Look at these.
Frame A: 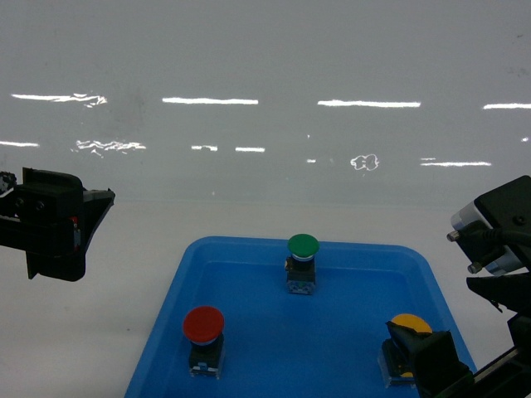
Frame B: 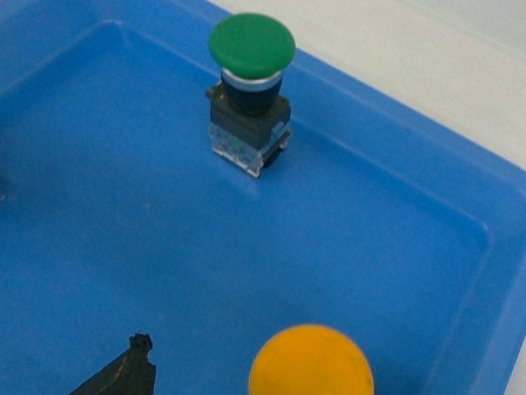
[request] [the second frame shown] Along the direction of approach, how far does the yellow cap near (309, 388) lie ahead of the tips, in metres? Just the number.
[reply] 0.023
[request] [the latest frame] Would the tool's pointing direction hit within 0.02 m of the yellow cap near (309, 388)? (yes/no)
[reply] no
